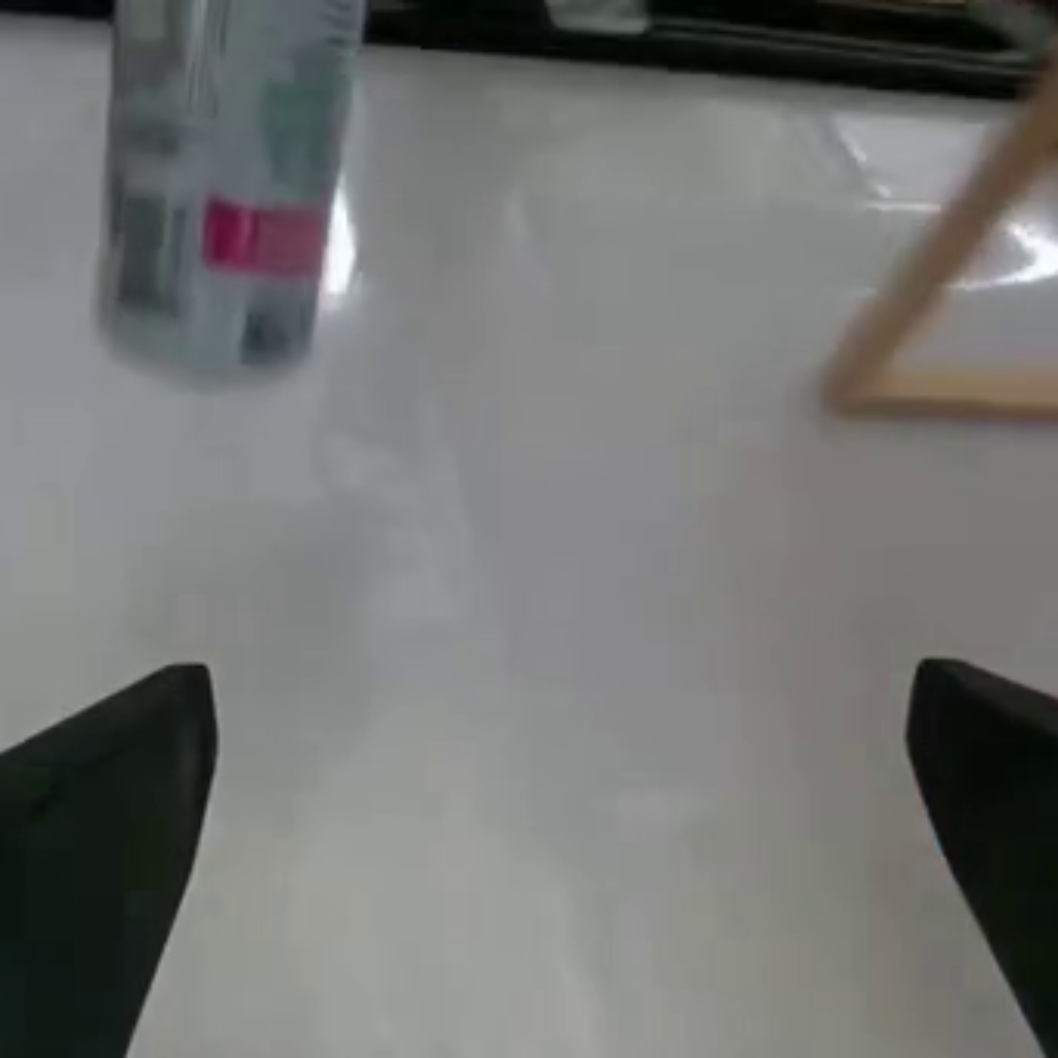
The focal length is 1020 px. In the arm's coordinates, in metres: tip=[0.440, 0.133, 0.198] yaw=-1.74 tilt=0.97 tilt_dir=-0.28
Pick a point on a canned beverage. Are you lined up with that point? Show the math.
Canned beverage: pixel (233, 66)
Spot straight below the gripper: (388, 1037)
Gap right in the image ≈ -0.058 m
Gap up in the image ≈ 0.169 m
Image right, in the arm's axes = (cos(yaw), sin(yaw)) = (cos(-1.74), sin(-1.74)) = (-0.168, -0.986)
Image up, in the arm's axes = (-sin(yaw), cos(yaw)) = (0.986, -0.168)
Move = gap right × image right + gap up × image up = -0.058 × (-0.168, -0.986) + 0.169 × (0.986, -0.168) = (0.176, 0.029) m
New position = tip + move = (0.440, 0.133) + (0.176, 0.029) = (0.616, 0.162) m
Length of the move = √(0.176² + 0.029²) = 0.178 m
Lined up (within 0.02 m)? 0.178 ≥ 0.02, so no
